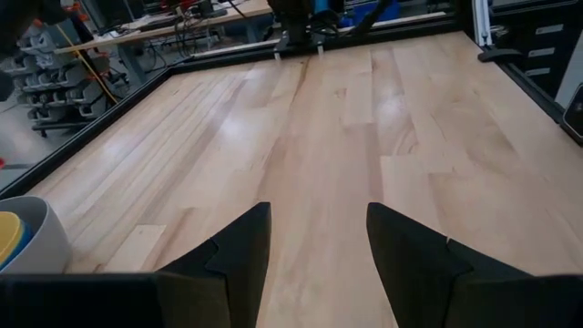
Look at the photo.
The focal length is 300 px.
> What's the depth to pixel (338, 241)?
10.7 inches
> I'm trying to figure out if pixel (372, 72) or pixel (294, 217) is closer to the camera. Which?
pixel (294, 217)
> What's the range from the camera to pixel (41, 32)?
92.3 inches
